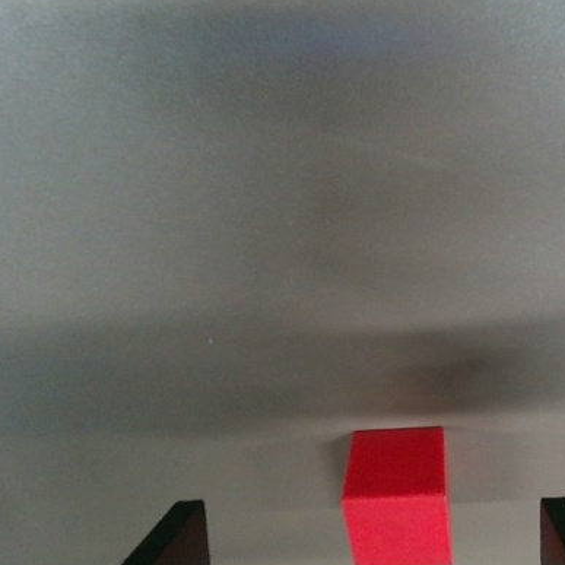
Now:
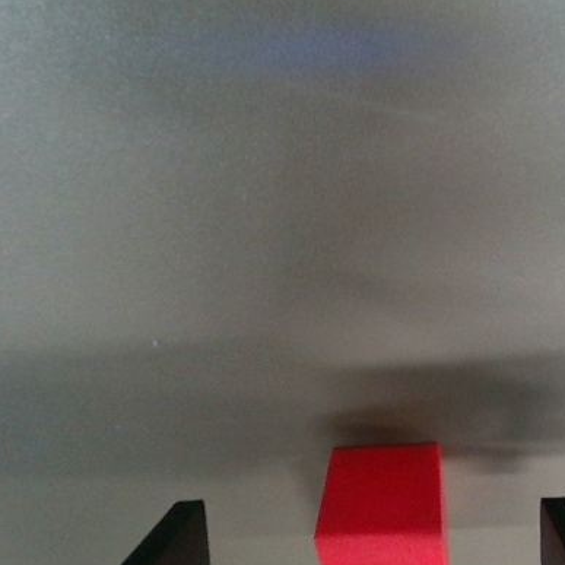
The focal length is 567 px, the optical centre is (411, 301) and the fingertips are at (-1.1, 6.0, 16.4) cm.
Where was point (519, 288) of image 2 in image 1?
[515, 265]
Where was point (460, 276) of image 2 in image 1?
[462, 256]
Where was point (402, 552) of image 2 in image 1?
[414, 514]
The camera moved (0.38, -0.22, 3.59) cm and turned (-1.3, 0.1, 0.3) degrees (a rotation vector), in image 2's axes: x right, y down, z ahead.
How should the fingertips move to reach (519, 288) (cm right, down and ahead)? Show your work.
Match in image 1: (515, 265)
Lens distortion: too large to triangulate
Estimated depth: about 15.0 cm
Right of the camera = (x - centre x) * depth / focal length = (519 - 411) * 15.0 / 567 = 2.9 cm
Down from the camera = (y - centre y) * depth / focal length = (288 - 301) * 15.0 / 567 = -0.3 cm
Offset = (right, down, depth) - fingertips = (2.9, -0.3, 15.0) - (-1.1, 6.0, 16.4) = (4.0, -6.3, -1.4) cm
Would the fingertips close on that exact spot? no
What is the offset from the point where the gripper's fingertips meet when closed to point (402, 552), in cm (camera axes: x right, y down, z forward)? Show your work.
Match in image 1: (414, 514)
Lens distortion: small
Without the rotation = (414, 514) rotated by (1.3, -0.1, -0.3) degrees = (414, 499)
Parallax in y = 499 - 552 = -53 px
Pixels from centre = 499 - 301 = 198 px
Depth = (focal length * move down - pixels from centre * move ahead) / parallax = (567 * (-0.22) - 198 * 3.59) / (-53) = (-124.74 - 710.82) / (-53) = -835.56 / (-53) = 15.8 cm
Right of the camera = (x - centre x) * depth / focal length = (402 - 411) * 15.8 / 567 = -0.3 cm
Down from the camera = (y - centre y) * depth / focal length = (552 - 301) * 15.8 / 567 = 7.0 cm
Offset = (right, down, depth) - fingertips = (-0.3, 7.0, 15.8) - (-1.1, 6.0, 16.4) = (0.8, 1.0, -0.6) cm
Would the fingertips close on that exact spot? maybe
